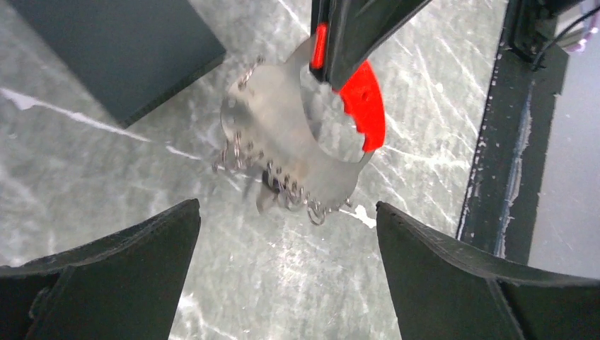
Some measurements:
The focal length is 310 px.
the bright red grip at (x=359, y=93) depth estimate = 186 millimetres
hand lateral shift for the bright red grip at (x=359, y=93) = right 42 millimetres
